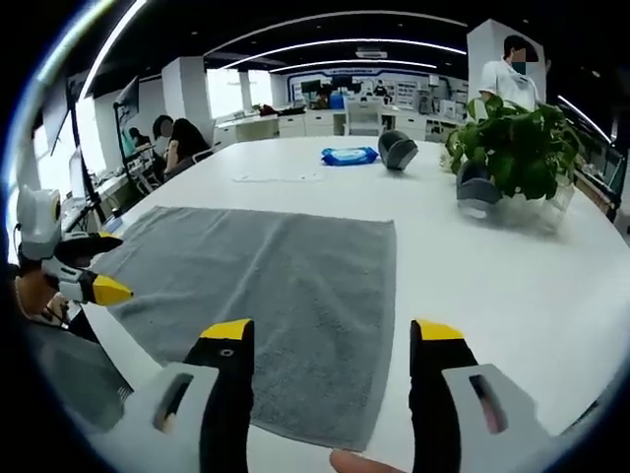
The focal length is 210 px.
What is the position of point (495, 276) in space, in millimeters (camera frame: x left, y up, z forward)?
(-256, -71, 233)

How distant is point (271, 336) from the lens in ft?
0.651

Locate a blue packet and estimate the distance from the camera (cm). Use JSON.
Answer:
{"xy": [349, 156], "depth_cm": 62.7}

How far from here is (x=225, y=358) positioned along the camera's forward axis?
0.214 feet

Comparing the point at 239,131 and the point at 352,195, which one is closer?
the point at 352,195

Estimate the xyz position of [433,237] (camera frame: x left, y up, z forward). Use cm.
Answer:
(-18.0, -1.4, 31.8)

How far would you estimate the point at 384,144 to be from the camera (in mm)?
624

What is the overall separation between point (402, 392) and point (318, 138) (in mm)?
1049

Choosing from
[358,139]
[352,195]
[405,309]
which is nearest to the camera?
[405,309]

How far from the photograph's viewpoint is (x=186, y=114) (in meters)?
2.942

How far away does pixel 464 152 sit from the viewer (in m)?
0.427

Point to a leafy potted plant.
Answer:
(512, 148)

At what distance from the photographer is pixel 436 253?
0.289 metres

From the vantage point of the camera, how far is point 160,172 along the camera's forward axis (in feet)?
5.825

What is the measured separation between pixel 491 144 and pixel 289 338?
533mm

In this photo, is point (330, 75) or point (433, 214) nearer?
point (433, 214)

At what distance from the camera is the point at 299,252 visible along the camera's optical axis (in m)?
0.308

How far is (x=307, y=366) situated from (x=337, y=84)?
623.9 centimetres

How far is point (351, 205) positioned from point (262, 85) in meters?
6.767
